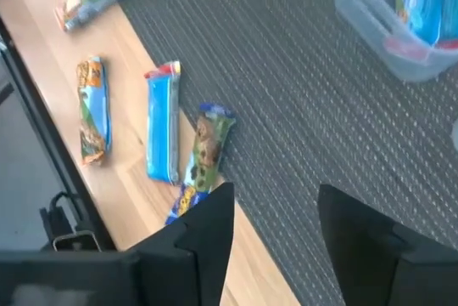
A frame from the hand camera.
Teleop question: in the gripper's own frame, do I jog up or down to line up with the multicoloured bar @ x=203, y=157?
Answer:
Move down.
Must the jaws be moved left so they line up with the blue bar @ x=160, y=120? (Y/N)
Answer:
Y
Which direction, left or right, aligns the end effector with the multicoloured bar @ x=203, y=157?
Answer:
Should be left.
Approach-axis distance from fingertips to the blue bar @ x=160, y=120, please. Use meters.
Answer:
0.180 m forward.
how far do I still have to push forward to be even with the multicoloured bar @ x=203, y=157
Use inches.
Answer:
5.8 in.
